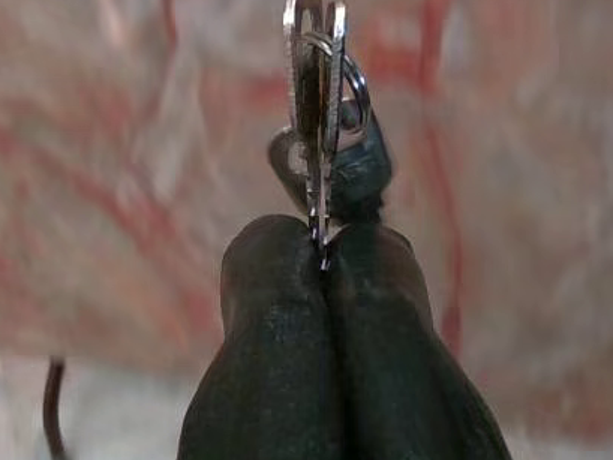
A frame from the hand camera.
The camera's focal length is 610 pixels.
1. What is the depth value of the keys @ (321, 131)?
0.097m
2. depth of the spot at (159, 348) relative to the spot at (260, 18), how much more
0.294m
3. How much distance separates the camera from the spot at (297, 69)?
0.090m
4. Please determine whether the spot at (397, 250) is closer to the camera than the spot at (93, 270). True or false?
true
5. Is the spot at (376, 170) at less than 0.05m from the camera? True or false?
false
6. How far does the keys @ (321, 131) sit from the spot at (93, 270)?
0.534m
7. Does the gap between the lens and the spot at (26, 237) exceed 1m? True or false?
false
